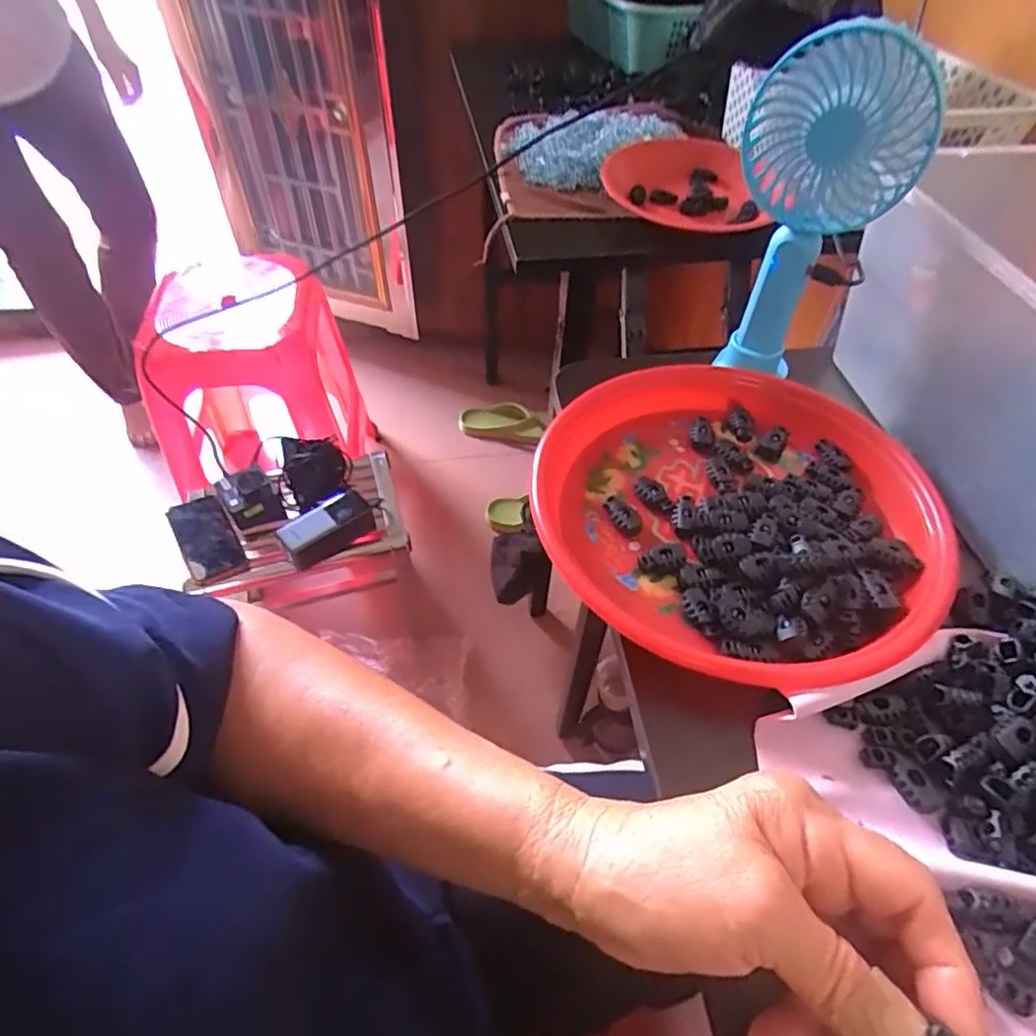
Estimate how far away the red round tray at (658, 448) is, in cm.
37.3
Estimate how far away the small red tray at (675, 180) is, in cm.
66.7
